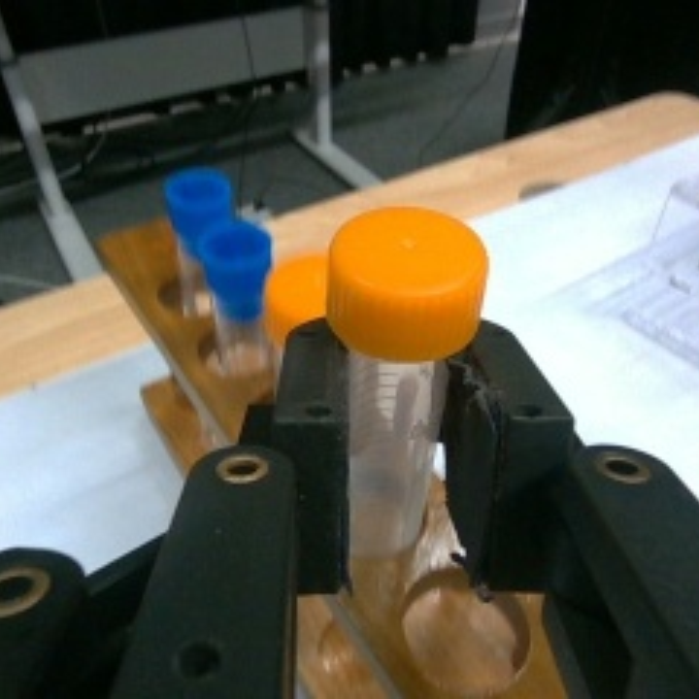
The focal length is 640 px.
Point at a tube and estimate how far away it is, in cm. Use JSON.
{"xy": [391, 438], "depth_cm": 8.7}
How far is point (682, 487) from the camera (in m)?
0.07
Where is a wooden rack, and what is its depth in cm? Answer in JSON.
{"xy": [452, 642], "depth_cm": 11.3}
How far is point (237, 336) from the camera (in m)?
0.16
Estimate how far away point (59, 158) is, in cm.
178.4
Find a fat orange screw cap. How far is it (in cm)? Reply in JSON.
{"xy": [409, 281], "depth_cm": 6.9}
